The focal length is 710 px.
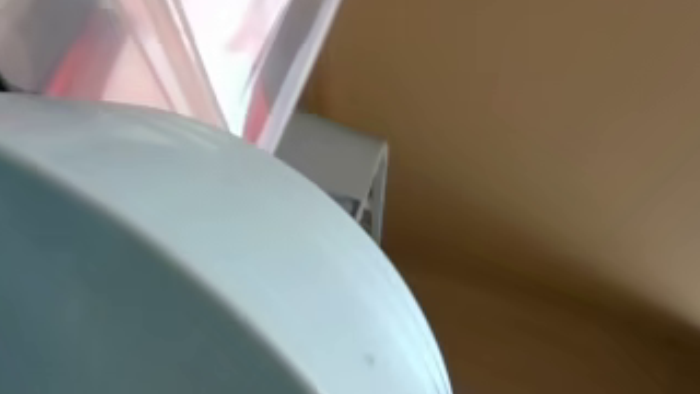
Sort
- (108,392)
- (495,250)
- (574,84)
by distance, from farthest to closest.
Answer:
(495,250)
(574,84)
(108,392)

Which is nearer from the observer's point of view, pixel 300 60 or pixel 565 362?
pixel 300 60

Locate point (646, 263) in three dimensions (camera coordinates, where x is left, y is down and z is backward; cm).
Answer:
(-42.4, 9.5, -96.5)

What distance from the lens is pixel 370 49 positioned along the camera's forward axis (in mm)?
745

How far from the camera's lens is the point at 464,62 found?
70.7cm

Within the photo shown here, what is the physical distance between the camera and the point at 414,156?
91.6 centimetres

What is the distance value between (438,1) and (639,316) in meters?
0.74

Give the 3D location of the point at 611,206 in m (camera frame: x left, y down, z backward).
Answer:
(-0.328, 0.012, -0.855)

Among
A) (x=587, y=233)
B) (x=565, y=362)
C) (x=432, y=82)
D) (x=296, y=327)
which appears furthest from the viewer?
(x=565, y=362)

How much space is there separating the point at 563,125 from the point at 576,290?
474mm

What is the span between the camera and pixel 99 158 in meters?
0.07

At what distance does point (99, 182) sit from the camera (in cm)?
6.9

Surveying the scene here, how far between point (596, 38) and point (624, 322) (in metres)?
0.74

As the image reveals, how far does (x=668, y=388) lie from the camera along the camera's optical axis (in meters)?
1.20

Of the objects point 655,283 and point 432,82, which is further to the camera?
point 655,283

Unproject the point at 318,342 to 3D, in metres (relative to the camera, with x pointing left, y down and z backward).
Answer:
(0.003, 0.015, -0.072)

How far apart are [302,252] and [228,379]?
0.05 meters

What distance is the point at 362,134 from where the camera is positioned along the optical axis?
0.64 meters

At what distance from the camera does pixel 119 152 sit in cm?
7.9

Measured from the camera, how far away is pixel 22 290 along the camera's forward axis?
4.92 inches

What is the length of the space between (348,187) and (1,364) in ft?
1.63

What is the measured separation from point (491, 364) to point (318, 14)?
3.467 feet

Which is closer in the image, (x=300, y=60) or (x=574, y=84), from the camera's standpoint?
(x=300, y=60)
